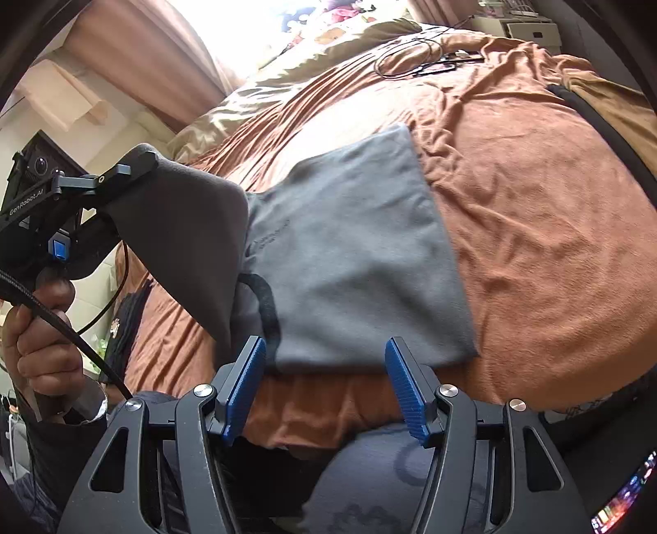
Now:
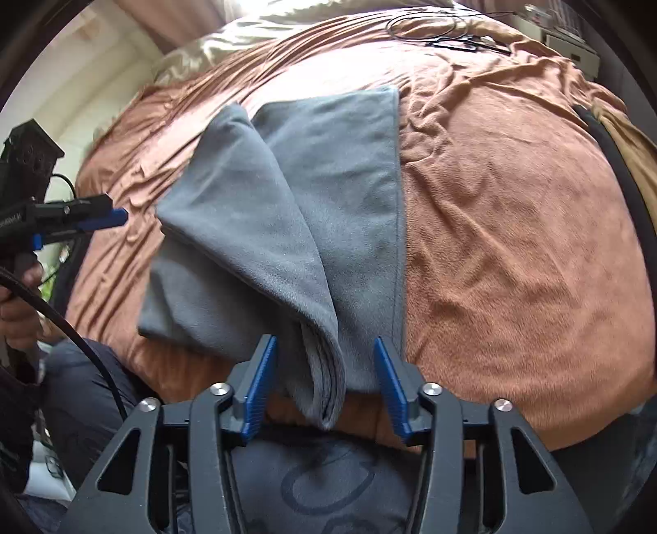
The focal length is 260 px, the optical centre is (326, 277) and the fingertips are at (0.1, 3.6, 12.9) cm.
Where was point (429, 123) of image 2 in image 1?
[440, 147]
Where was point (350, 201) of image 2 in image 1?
[398, 223]
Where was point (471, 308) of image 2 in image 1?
[515, 277]
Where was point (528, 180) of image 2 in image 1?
[529, 167]
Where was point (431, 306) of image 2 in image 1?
[484, 285]
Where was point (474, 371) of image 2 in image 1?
[532, 326]
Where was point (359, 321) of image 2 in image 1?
[430, 307]
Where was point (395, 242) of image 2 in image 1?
[443, 242]
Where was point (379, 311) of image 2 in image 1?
[445, 296]
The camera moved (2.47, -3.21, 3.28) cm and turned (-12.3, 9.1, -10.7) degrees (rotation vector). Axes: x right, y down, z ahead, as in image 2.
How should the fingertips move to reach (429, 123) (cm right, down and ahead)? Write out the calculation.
In image 1: (440, 147)
Lens distortion: too large to triangulate
Estimated depth ≈ 21.9 cm
Right of the camera ≈ 10.6 cm
Down from the camera ≈ -15.9 cm
From the fingertips = (right, down, depth) - fingertips = (10.6, -15.9, 21.9) - (0.1, 3.6, 12.9) = (10.5, -19.5, 9.0) cm
Between the fingers? no
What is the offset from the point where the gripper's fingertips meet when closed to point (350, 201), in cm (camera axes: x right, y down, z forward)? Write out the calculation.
In image 1: (398, 223)
Lens distortion: small
Corrected for the turn = (398, 223) rotated by (12.3, -9.1, 10.7) degrees = (373, 176)
Parallax in y = 176 - 201 = -25 px
Pixels from centre = 176 - 277 = -101 px
Depth = (focal length * move down - pixels from centre * move ahead) / parallax = (260 * (-3.21) - (-101) * 3.28) / (-25) = (-834.6 - (-331.28)) / (-25) = -503.32 / (-25) = 20.1 cm
Right of the camera = (x - centre x) * depth / focal length = (350 - 326) * 20.1 / 260 = 1.9 cm
Down from the camera = (y - centre y) * depth / focal length = (201 - 277) * 20.1 / 260 = -5.9 cm
From the fingertips = (right, down, depth) - fingertips = (1.9, -5.9, 20.1) - (0.1, 3.6, 12.9) = (1.8, -9.5, 7.2) cm
Between the fingers? no
